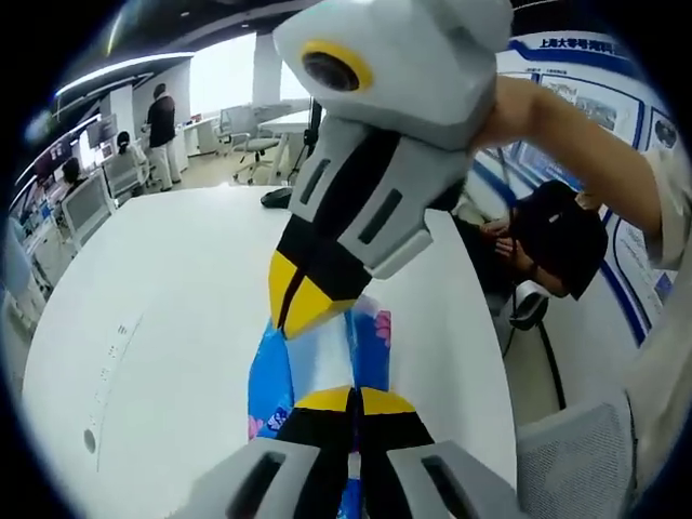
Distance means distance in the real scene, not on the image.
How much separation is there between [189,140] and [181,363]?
4403 mm

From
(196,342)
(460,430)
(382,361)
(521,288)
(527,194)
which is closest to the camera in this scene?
(382,361)

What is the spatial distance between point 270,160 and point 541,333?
3211 millimetres

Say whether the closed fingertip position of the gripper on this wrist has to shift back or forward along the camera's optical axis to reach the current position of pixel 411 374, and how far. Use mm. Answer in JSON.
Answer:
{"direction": "forward", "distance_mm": 129}

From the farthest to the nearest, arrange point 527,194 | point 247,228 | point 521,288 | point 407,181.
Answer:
point 527,194, point 521,288, point 247,228, point 407,181

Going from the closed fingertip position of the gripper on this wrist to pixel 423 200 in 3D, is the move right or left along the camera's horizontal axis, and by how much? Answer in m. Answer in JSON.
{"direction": "right", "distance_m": 0.028}

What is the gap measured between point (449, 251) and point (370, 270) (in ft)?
1.262

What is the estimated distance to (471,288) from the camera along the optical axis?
0.367 meters

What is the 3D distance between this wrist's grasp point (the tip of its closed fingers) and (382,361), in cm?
2.2

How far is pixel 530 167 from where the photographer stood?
1.375m

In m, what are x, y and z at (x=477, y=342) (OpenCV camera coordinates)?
(0.176, 0.087, 0.292)

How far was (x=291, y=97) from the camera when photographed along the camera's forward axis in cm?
275.5

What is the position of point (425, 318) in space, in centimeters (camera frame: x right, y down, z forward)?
(9.8, 5.1, 31.3)

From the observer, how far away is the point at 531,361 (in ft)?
3.547

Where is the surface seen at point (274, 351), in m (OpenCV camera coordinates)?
(-0.049, 0.041, 0.125)

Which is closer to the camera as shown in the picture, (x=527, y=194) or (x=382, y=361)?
(x=382, y=361)

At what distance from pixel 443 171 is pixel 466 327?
28.9 cm

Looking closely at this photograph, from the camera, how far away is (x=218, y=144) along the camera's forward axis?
2942 mm

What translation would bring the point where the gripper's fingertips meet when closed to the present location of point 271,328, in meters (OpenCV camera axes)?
(-0.050, -0.022, 0.007)

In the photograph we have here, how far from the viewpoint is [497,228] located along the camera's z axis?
0.780 m

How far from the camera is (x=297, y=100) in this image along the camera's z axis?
2.794 metres

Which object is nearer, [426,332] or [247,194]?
[426,332]

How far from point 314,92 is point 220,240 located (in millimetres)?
397

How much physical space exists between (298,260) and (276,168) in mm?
2166

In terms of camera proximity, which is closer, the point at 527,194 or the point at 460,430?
the point at 460,430

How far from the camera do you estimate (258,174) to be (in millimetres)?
2287

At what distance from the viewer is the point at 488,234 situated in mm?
784
